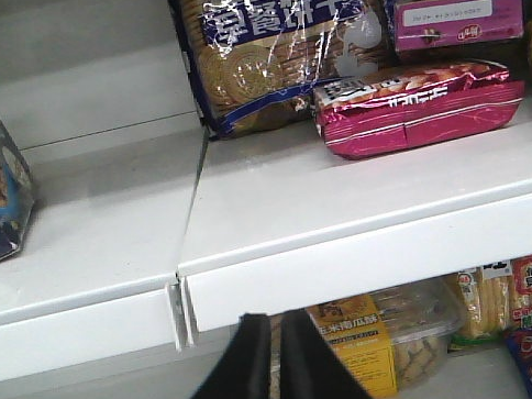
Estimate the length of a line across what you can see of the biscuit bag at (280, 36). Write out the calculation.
Real size ~ 18.5 cm
Edge pixels: (184, 56), (382, 15)
Size in the image = sqrt((382 - 184)**2 + (56 - 15)**2) = 202 px
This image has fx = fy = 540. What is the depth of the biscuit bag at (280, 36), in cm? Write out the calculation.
Depth = focal length * real size / size in the image = 540 * 18.5 / 202 = 49.5 cm
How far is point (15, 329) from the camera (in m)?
0.281
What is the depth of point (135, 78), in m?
0.578
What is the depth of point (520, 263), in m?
0.596
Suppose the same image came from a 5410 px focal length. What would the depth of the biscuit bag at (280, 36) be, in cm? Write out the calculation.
Depth = focal length * real size / size in the image = 5410 * 18.5 / 202 = 495.5 cm
